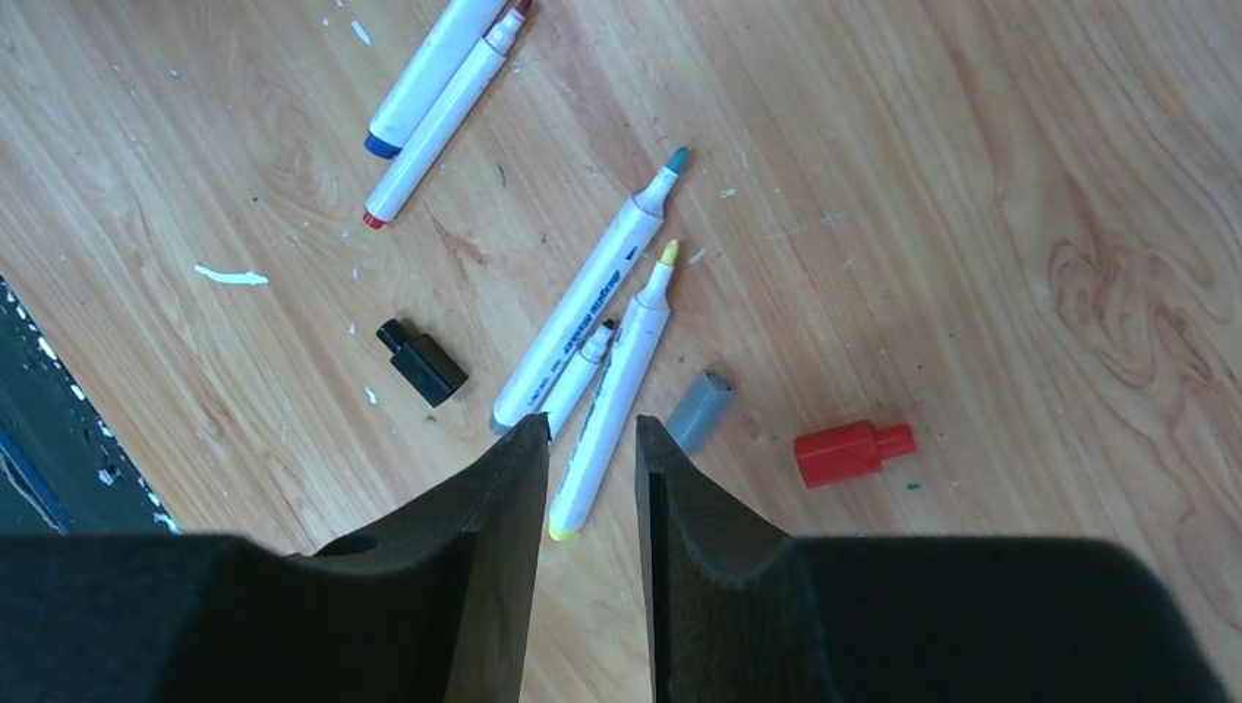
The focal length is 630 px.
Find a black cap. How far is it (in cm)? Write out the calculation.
Position in the image: (421, 359)
Endpoints: (385, 324), (452, 393)
Apparent size = √((452 - 385)² + (393 - 324)²) = 96 px
Real size ≈ 3.4 cm
Depth = focal length · real size / apparent size = 630 · 3.4 / 96 = 22.3 cm
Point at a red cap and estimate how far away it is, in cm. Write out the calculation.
Position in the image: (842, 453)
Endpoints: (799, 464), (912, 435)
Apparent size = √((912 - 799)² + (464 - 435)²) = 117 px
Real size ≈ 3.3 cm
Depth = focal length · real size / apparent size = 630 · 3.3 / 117 = 17.8 cm
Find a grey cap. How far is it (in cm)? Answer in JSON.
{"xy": [709, 394], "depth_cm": 19.3}
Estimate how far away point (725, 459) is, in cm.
20.8
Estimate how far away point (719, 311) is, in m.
0.194
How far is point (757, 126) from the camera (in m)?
0.177
